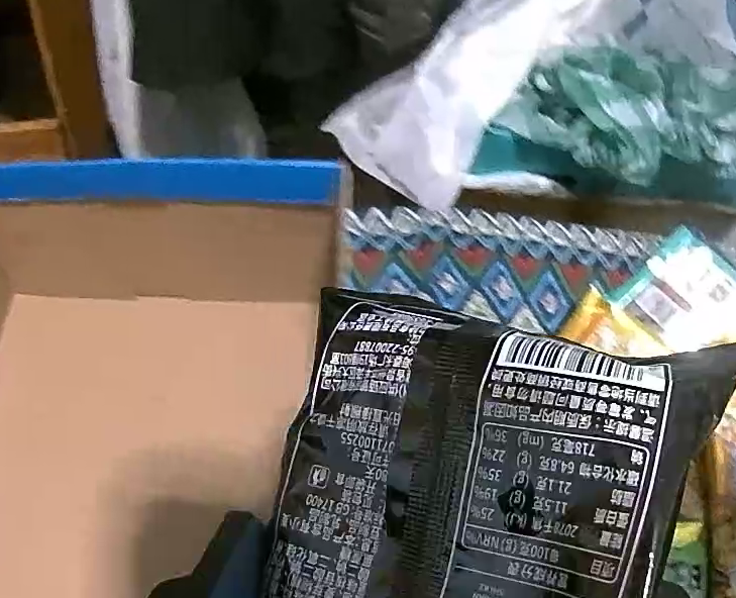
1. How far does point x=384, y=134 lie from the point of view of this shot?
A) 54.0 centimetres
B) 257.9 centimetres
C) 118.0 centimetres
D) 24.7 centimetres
A
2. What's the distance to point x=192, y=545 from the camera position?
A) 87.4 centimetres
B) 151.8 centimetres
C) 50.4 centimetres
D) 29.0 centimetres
D
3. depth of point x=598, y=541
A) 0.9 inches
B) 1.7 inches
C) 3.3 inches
C
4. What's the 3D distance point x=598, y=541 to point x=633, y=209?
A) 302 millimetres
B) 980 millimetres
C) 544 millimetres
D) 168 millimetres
C
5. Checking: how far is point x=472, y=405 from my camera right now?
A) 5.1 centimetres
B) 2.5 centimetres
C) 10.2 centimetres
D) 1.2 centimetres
C
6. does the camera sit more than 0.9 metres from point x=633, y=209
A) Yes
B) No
B
